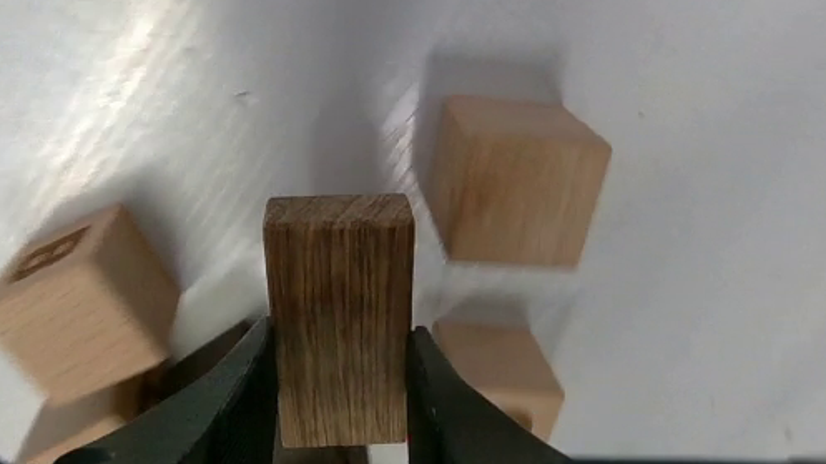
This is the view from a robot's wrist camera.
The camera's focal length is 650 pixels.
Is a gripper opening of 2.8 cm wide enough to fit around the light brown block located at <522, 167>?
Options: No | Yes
No
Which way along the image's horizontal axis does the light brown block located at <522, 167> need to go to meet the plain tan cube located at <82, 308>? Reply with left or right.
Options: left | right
left
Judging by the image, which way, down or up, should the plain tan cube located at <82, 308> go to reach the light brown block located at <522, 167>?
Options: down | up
up
